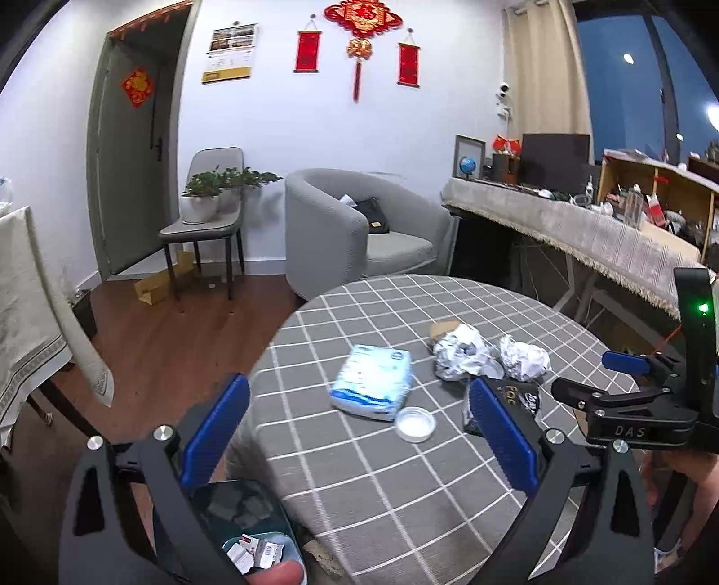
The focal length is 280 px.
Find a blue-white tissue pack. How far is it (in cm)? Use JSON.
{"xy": [373, 384], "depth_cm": 22.4}
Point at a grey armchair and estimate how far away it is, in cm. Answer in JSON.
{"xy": [333, 248], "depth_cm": 97.8}
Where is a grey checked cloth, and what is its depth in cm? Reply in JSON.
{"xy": [400, 512], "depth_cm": 13.4}
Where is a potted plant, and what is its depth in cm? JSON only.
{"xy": [201, 195], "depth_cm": 109.8}
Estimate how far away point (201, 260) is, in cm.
158.7
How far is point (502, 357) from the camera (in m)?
0.25
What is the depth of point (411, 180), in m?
1.62
